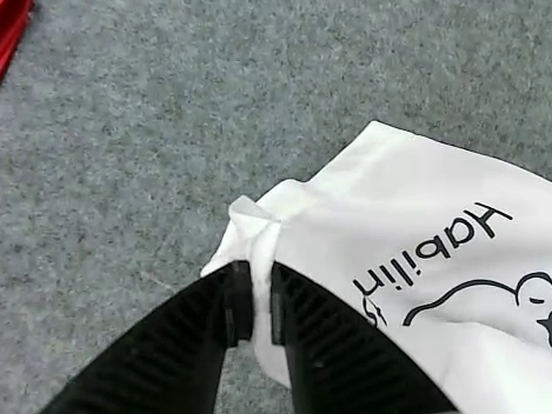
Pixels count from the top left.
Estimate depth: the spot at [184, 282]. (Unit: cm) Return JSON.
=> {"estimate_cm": 24.1}
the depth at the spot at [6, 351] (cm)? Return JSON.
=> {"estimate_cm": 23.0}
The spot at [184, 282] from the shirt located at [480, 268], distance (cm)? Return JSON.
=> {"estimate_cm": 13.0}
